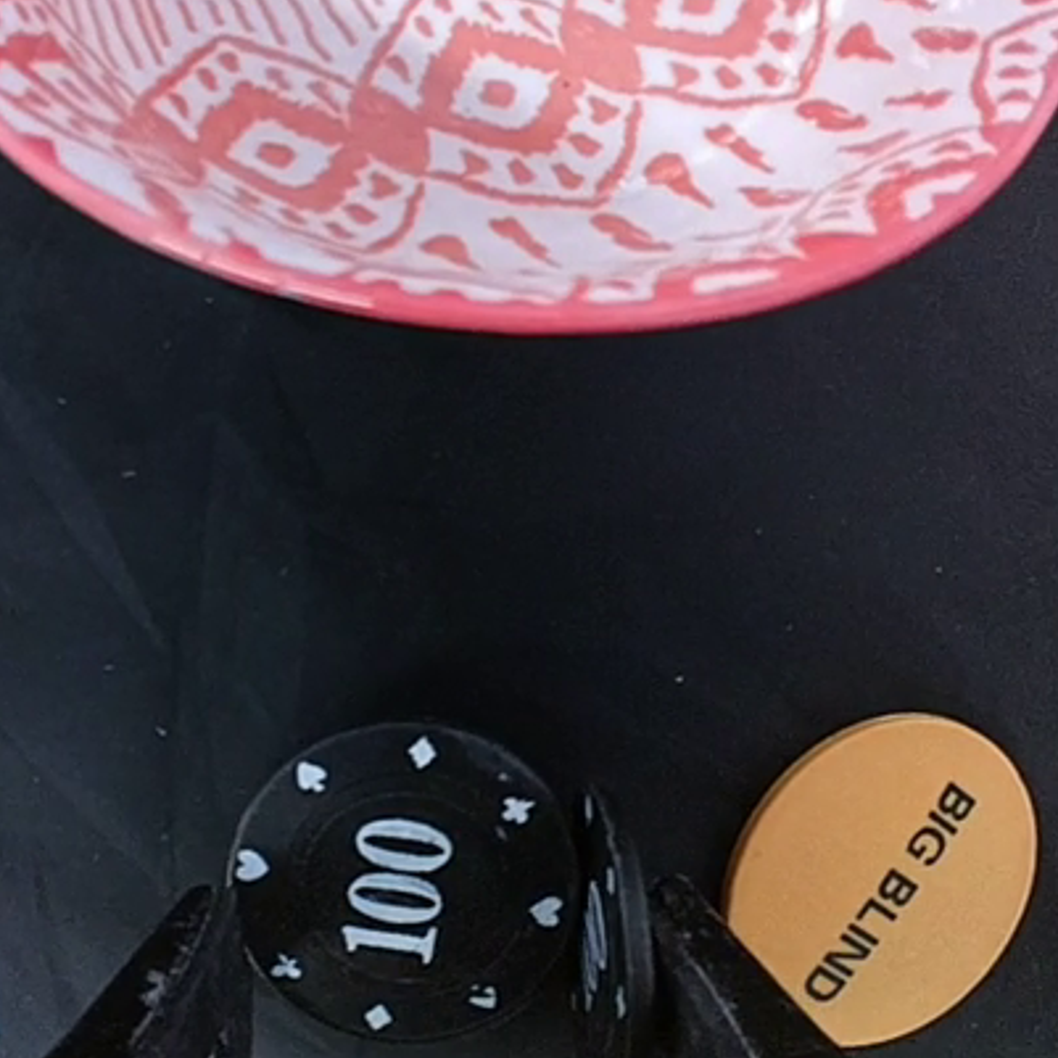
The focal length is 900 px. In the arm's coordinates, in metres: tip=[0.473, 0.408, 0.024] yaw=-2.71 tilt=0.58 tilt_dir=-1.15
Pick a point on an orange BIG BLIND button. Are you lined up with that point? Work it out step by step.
Orange BIG BLIND button: at (885, 858)
Where the gripper would land: (436, 924)
Offset right in the image ≈ 0.059 m
Offset up in the image ≈ -0.001 m
Image right, in the arm's axes = (cos(yaw), sin(yaw)) = (cos(-2.71), sin(-2.71)) = (-0.908, -0.418)
Image up, in the arm's axes = (-sin(yaw), cos(yaw)) = (0.418, -0.908)
Move = offset right · image right + offset up · image up = 0.059 · (-0.908, -0.418) + (-0.001) · (0.418, -0.908) = (-0.054, -0.024) m
Goal = tip + move = (0.473, 0.408) + (-0.054, -0.024) = (0.419, 0.384) m
Distance to move = √((-0.054)² + (-0.024)²) = 0.059 m
Lined up (within 0.02 m)? 0.059 ≥ 0.02, so no
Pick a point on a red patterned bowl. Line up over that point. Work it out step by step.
Red patterned bowl: at (515, 85)
Where the gripper would land: (436, 924)
Offset right in the image ≈ 0.012 m
Offset up in the image ≈ 0.101 m
Image right, in the arm's axes = (cos(yaw), sin(yaw)) = (cos(-2.71), sin(-2.71)) = (-0.908, -0.418)
Image up, in the arm's axes = (-sin(yaw), cos(yaw)) = (0.418, -0.908)
Move = offset right · image right + offset up · image up = 0.012 · (-0.908, -0.418) + 0.101 · (0.418, -0.908) = (0.031, -0.097) m
Goal = tip + move = (0.473, 0.408) + (0.031, -0.097) = (0.504, 0.311) m
Distance to move = √(0.031² + (-0.097)²) = 0.102 m
Lined up to begin with (within 0.02 m)? 0.102 ≥ 0.02, so no
